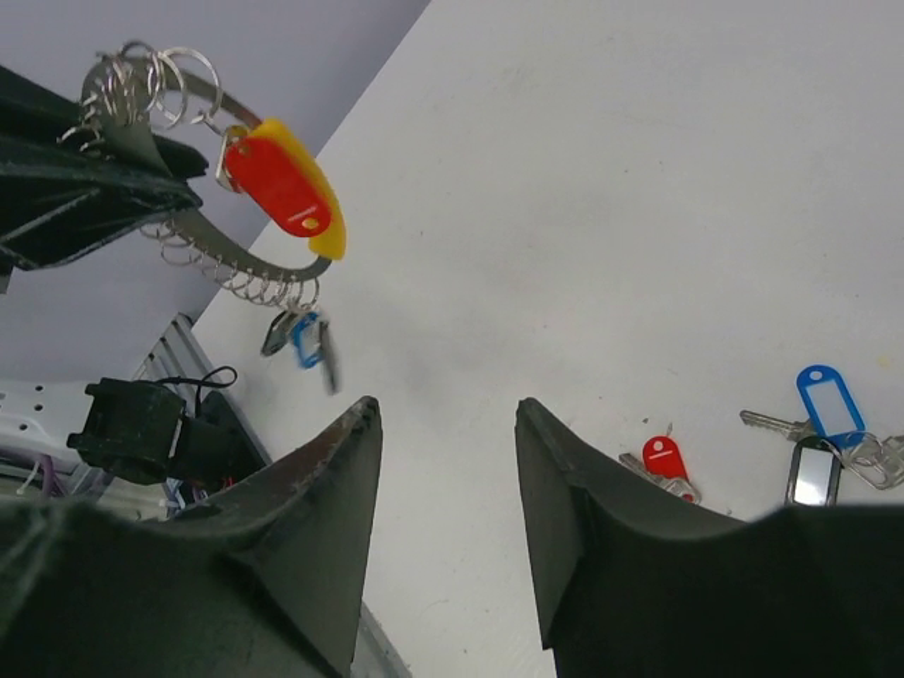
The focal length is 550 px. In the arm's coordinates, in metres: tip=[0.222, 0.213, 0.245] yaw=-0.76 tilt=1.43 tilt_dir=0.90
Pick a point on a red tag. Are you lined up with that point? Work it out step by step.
Red tag: at (259, 163)
Going straight down, the gripper lands at: (672, 538)
Gap right in the image ≈ -0.060 m
Gap up in the image ≈ 0.098 m
Image right, in the arm's axes = (cos(yaw), sin(yaw)) = (cos(-0.76), sin(-0.76)) = (0.725, -0.689)
Image up, in the arm's axes = (-sin(yaw), cos(yaw)) = (0.689, 0.725)
Move = gap right * image right + gap up * image up = -0.060 * (0.725, -0.689) + 0.098 * (0.689, 0.725) = (0.024, 0.112) m
Target = tip + move = (0.222, 0.213) + (0.024, 0.112) = (0.246, 0.325) m
Distance to move = sqrt(0.024^2 + 0.112^2) = 0.115 m
Lined up (within 0.02 m)? 0.115 >= 0.02, so no
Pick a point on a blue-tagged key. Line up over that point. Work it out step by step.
Blue-tagged key: at (836, 417)
Going straight down, the gripper lands at: (672, 538)
Gap right in the image ≈ 0.097 m
Gap up in the image ≈ 0.052 m
Image right, in the arm's axes = (cos(yaw), sin(yaw)) = (cos(-0.76), sin(-0.76)) = (0.725, -0.689)
Image up, in the arm's axes = (-sin(yaw), cos(yaw)) = (0.689, 0.725)
Move = gap right * image right + gap up * image up = 0.097 * (0.725, -0.689) + 0.052 * (0.689, 0.725) = (0.106, -0.029) m
Target = tip + move = (0.222, 0.213) + (0.106, -0.029) = (0.328, 0.184) m
Distance to move = sqrt(0.106^2 + (-0.029)^2) = 0.110 m
Lined up already (within 0.02 m)? 0.110 >= 0.02, so no
